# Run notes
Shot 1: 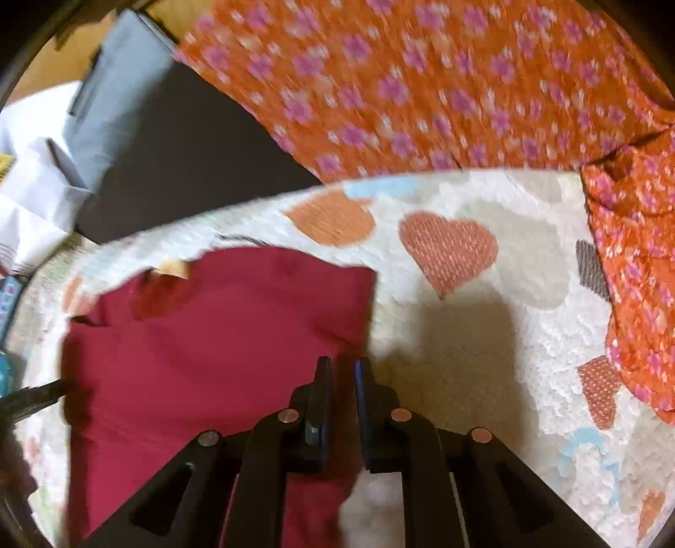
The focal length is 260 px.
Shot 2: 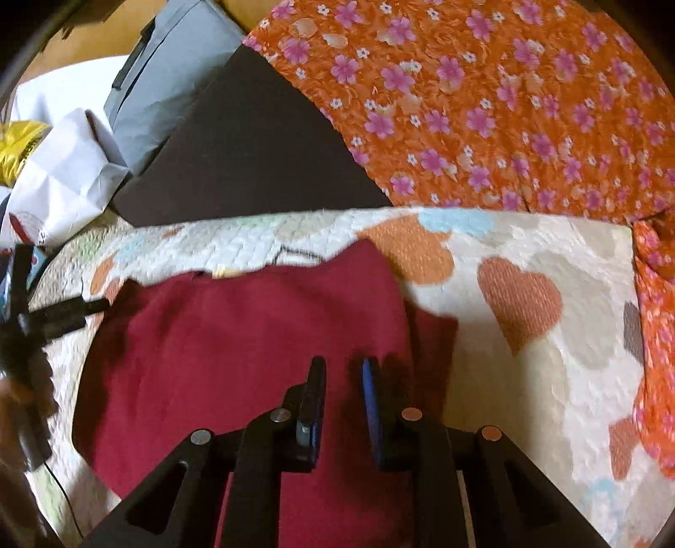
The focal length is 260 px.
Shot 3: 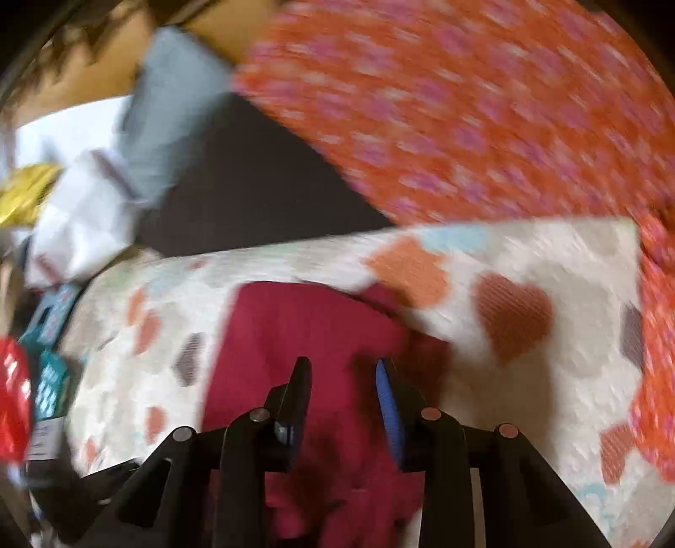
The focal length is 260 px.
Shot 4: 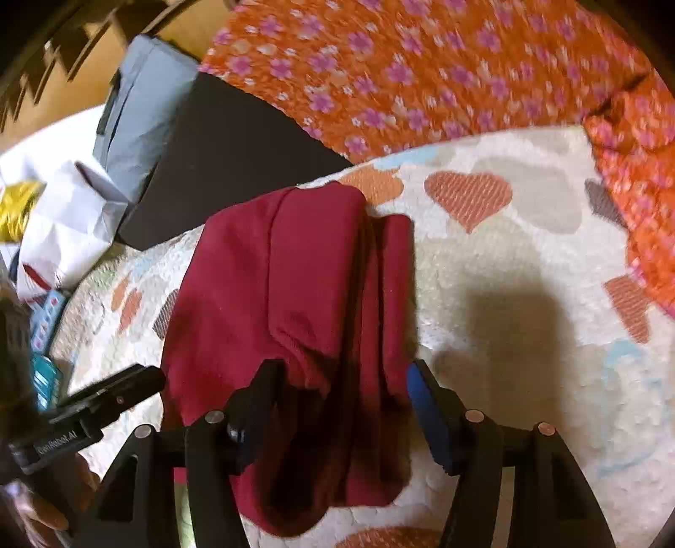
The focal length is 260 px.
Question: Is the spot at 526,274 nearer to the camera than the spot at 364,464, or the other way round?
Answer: The spot at 364,464.

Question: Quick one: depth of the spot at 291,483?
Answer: Approximately 0.102m.

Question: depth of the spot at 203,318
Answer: Approximately 0.178m.

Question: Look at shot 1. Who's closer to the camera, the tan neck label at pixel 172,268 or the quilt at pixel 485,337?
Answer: The quilt.

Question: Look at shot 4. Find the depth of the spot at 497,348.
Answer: Approximately 0.144m.

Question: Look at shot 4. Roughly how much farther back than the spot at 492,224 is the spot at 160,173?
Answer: Approximately 0.196m.

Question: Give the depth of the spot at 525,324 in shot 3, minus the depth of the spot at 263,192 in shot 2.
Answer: -0.144m.

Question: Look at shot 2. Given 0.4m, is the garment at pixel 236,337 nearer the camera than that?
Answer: Yep.

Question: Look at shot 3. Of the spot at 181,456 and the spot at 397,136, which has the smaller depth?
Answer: The spot at 181,456.

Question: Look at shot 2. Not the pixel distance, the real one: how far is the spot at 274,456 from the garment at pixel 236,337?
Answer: Approximately 0.150m.

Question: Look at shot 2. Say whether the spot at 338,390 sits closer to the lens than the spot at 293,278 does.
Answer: Yep.

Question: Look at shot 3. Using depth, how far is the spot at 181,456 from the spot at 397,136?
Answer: Approximately 0.312m.

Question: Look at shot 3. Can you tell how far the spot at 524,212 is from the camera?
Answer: Approximately 0.265m.

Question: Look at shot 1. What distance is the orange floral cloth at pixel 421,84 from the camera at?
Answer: Approximately 0.203m.

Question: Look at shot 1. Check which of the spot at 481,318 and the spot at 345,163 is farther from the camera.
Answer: The spot at 345,163.

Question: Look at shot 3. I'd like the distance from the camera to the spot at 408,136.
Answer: Approximately 0.238m.

